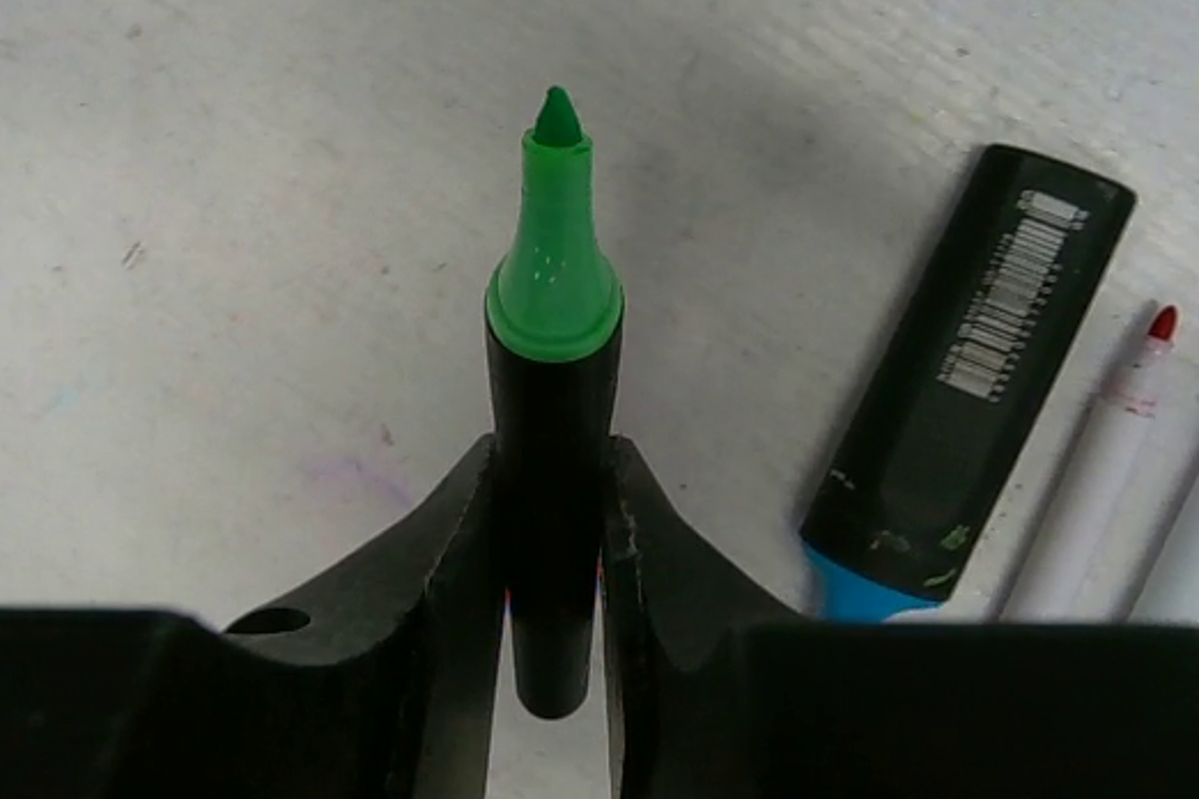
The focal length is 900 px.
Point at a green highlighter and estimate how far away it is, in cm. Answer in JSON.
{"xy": [557, 301], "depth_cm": 9.8}
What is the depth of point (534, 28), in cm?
16.0
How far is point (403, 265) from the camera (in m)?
0.176
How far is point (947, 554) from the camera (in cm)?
14.9
